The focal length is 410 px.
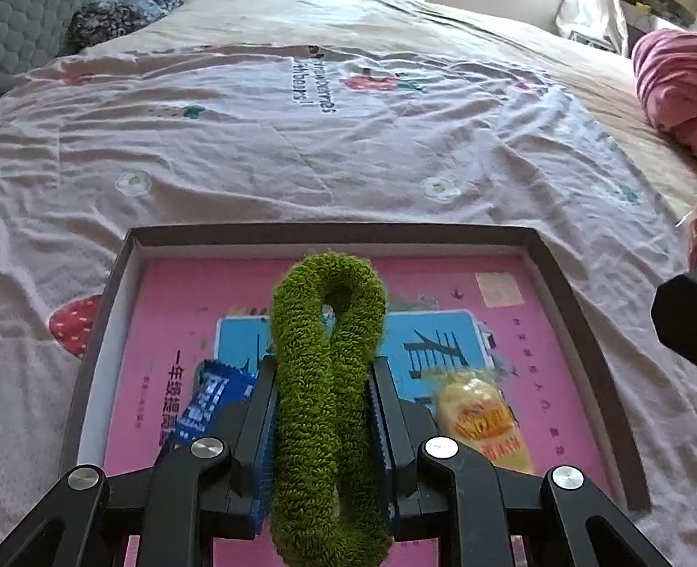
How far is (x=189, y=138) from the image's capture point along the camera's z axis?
374mm

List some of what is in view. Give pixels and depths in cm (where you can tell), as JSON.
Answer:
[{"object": "pink strawberry sheet", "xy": [269, 151], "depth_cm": 36.8}, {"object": "yellow snack pack", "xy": [483, 419], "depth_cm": 19.7}, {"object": "shallow box", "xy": [569, 311], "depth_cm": 25.7}, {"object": "blue snack wrapper", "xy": [212, 399]}]

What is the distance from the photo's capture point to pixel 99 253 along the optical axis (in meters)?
0.27

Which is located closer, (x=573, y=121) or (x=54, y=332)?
(x=54, y=332)

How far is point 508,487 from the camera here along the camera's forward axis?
73 mm

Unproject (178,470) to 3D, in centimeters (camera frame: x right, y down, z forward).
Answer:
(-3.3, 3.7, 7.0)

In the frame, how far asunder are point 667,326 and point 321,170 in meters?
0.31

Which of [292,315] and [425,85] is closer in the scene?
[292,315]

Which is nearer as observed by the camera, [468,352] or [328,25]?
[468,352]

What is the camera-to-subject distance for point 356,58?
583 mm

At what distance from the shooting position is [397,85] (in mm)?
522

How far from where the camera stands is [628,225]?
367 millimetres

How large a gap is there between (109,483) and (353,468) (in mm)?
58

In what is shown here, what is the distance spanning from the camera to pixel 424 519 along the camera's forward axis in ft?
0.22

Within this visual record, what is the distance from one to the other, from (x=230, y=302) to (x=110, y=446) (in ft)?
0.39

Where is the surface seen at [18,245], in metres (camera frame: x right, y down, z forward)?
(-0.275, -0.028, 0.265)

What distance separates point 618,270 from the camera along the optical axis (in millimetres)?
317

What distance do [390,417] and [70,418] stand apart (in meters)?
0.17
